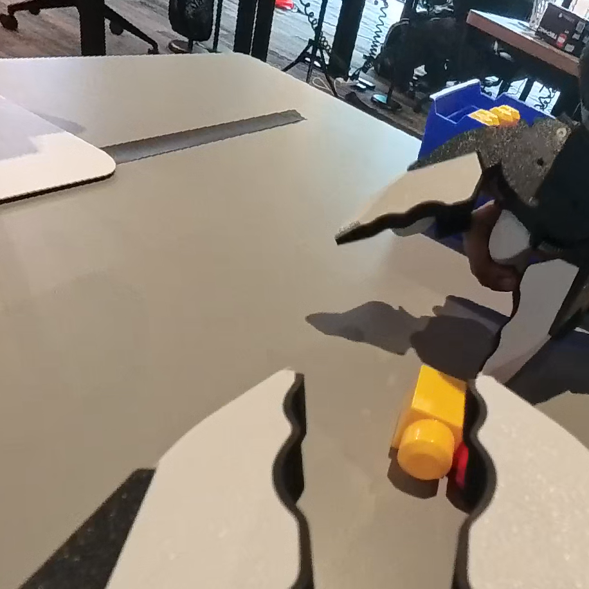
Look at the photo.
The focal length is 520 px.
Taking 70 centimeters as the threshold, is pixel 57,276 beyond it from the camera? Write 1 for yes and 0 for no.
0

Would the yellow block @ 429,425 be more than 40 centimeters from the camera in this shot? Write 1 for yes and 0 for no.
0

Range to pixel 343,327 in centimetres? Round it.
34

